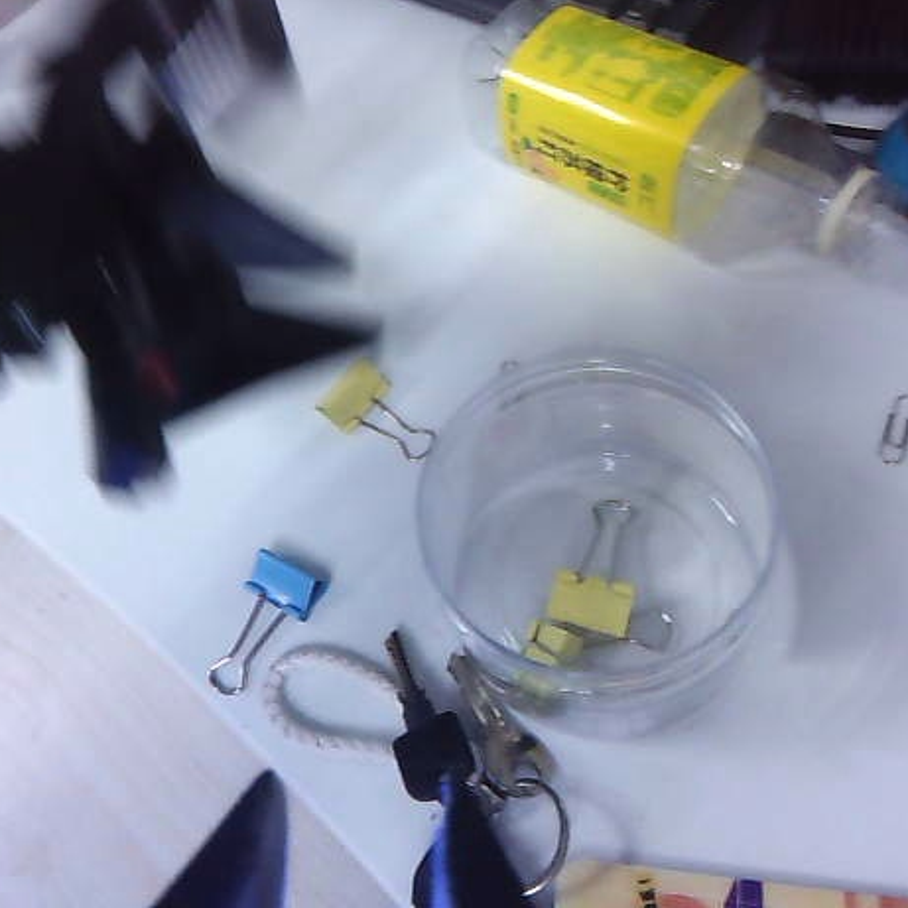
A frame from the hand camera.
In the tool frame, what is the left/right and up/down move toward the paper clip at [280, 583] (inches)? 2.1 inches to the left and 4.9 inches down
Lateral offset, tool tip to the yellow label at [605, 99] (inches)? 2.3 inches to the right
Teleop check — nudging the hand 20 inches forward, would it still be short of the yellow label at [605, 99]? no
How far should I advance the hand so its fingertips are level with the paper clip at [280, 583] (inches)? ~6.8 inches
